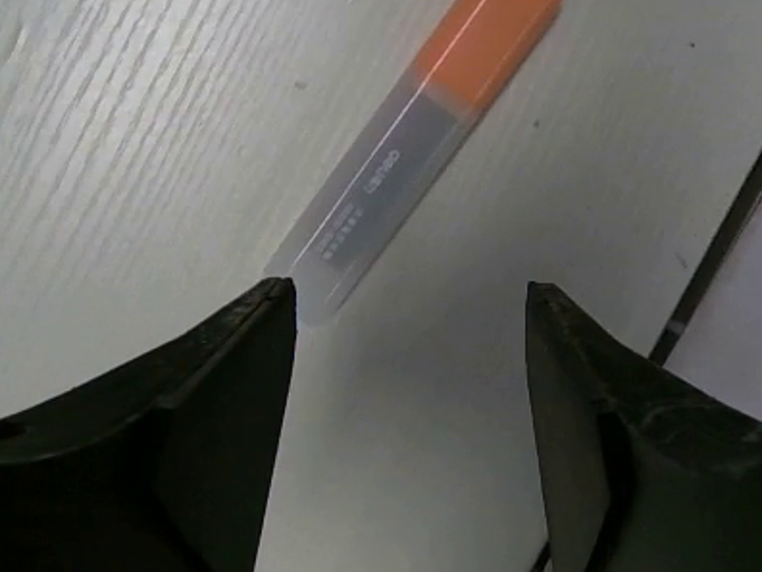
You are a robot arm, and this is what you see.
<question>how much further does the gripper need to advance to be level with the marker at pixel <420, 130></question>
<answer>6.7 centimeters</answer>
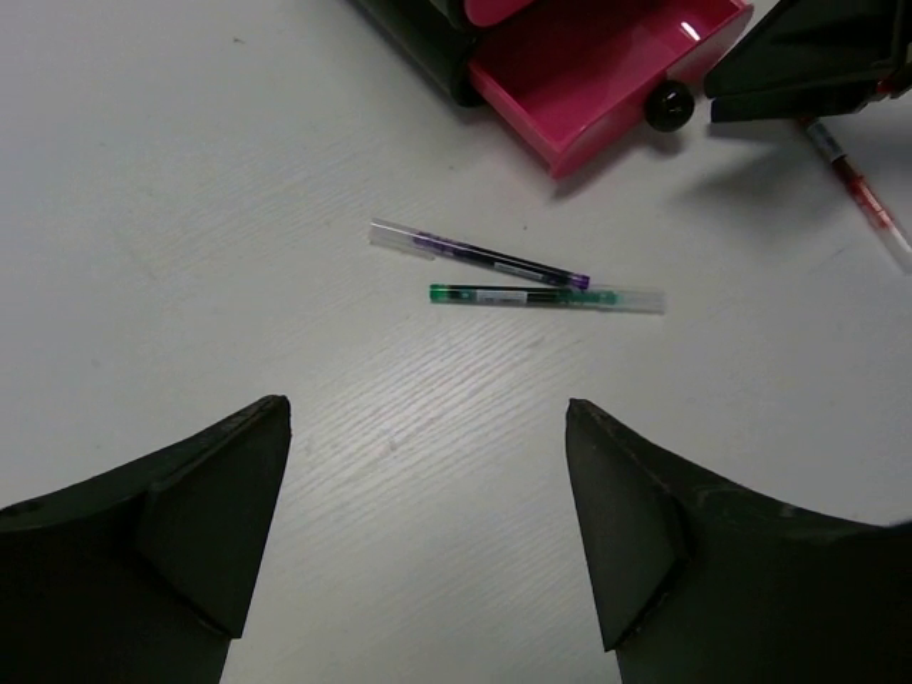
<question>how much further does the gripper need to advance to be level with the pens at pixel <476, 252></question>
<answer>18.4 centimeters</answer>
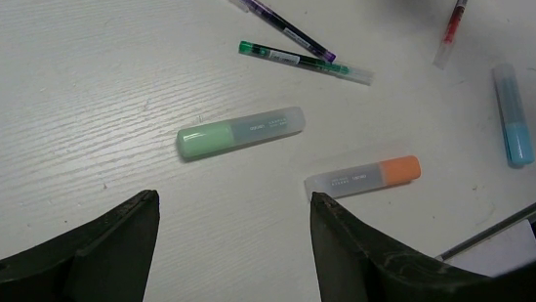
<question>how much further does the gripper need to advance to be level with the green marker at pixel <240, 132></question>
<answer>14.4 centimeters</answer>
